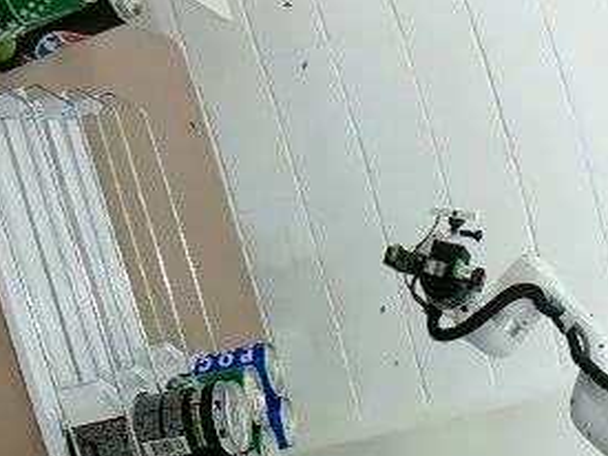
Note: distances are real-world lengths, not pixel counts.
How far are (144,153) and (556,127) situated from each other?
1012mm

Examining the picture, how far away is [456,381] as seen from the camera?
5.733ft

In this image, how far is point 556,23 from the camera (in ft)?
5.245

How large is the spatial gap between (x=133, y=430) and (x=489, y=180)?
1.255m

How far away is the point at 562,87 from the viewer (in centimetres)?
161.6

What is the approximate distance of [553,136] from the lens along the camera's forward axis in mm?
1636

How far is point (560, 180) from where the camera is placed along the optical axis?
164.5 centimetres

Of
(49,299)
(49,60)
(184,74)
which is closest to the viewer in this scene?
(49,299)

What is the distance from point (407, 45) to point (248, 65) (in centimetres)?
34.8

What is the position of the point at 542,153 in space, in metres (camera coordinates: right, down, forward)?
(0.507, -0.159, 1.644)

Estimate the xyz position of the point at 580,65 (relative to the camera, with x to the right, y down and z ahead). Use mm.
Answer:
(587, -342, 1602)

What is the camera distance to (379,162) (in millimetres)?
1709

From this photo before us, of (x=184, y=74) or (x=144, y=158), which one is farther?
(x=184, y=74)

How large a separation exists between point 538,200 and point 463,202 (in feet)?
0.533

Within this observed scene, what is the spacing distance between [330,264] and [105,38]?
3.131ft

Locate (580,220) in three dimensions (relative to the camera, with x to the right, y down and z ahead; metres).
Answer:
(0.593, -0.023, 1.649)

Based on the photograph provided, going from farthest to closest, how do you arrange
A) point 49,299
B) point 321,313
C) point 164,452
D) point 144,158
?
point 321,313, point 144,158, point 49,299, point 164,452

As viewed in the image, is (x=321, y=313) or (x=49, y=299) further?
(x=321, y=313)

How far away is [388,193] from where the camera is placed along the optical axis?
171.6cm

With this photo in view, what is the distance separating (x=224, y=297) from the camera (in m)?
1.082

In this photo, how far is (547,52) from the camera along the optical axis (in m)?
1.612

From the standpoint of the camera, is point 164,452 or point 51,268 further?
point 51,268

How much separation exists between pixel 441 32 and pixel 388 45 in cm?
11.7
